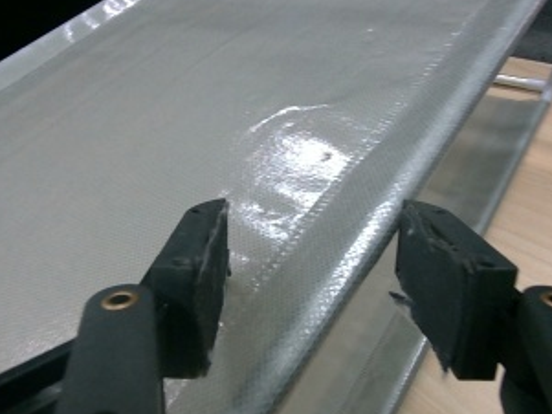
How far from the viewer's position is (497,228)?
1.016ft

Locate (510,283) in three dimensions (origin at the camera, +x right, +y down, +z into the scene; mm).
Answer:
(40, 13, 68)

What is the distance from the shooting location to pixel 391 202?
0.359ft

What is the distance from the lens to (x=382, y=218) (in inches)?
4.13

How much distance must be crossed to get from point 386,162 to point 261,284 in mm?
61

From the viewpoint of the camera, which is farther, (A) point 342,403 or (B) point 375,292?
(B) point 375,292

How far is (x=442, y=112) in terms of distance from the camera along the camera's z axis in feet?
0.487

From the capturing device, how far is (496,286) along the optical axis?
0.068 metres

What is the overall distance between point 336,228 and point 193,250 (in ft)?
0.155

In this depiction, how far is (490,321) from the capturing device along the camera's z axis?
0.070 metres

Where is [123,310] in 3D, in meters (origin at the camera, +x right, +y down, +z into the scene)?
(-0.024, 0.016, 0.063)

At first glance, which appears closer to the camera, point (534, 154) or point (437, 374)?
point (437, 374)

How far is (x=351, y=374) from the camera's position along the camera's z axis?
260mm

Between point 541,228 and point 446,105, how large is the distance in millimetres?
210

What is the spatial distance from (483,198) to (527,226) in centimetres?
4.0

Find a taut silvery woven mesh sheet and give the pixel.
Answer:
(165, 101)

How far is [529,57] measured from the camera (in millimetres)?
1455

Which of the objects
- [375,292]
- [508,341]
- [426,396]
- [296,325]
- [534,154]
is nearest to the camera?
[508,341]
